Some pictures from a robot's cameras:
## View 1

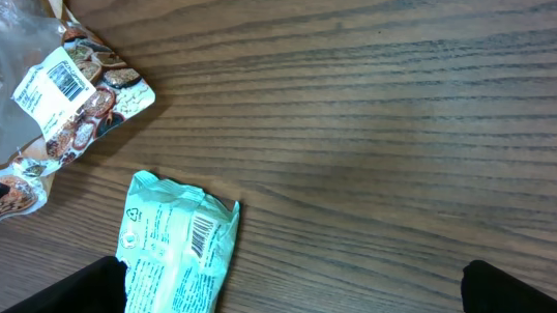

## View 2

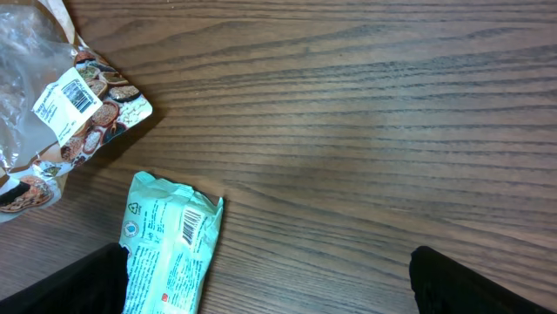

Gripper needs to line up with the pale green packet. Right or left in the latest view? Left.
